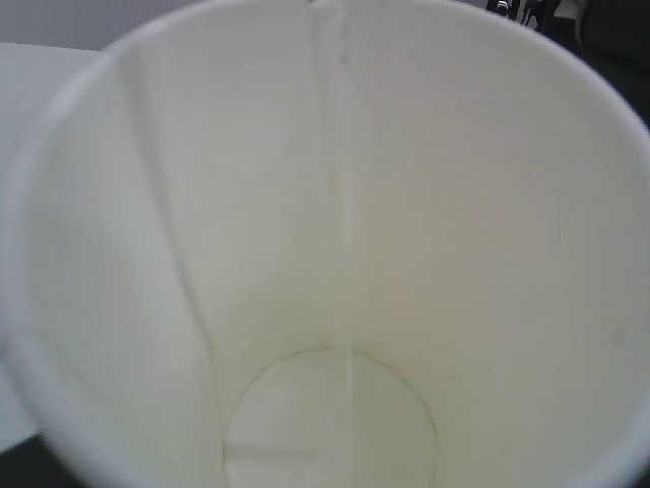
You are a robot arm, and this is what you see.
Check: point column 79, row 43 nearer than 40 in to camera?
Yep.
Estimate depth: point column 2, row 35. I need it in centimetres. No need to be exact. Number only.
57
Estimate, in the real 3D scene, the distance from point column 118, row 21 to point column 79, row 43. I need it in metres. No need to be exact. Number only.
0.05
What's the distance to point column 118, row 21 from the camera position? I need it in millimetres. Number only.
589
